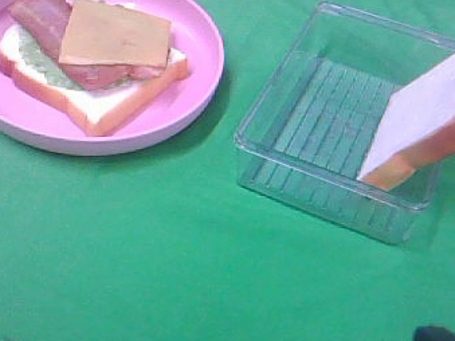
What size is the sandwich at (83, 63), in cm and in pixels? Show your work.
Physical size ≈ 13.3 cm
Edges: (0, 41), (168, 86)
Size in pixels = sqrt((168 - 0)^2 + (86 - 41)^2) = 174 px
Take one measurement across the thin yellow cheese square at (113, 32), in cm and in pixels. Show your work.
Physical size ≈ 8.2 cm
Edges: (64, 31), (170, 34)
Size in pixels = sqrt((170 - 64)^2 + (34 - 31)^2) = 106 px
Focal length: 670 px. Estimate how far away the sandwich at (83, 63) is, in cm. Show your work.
Distance from the camera = focal length * physical size / size in pixels = 670 * 13.3 / 174 = 51.2 cm
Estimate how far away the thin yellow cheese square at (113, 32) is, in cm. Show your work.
Distance from the camera = focal length * physical size / size in pixels = 670 * 8.2 / 106 = 51.8 cm
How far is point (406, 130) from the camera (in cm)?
46.2
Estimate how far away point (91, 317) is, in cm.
39.7
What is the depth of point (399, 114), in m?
0.497
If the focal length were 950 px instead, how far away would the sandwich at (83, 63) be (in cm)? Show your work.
Distance from the camera = focal length * physical size / size in pixels = 950 * 13.3 / 174 = 72.6 cm
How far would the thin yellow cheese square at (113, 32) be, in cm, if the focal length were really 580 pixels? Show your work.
Distance from the camera = focal length * physical size / size in pixels = 580 * 8.2 / 106 = 44.9 cm
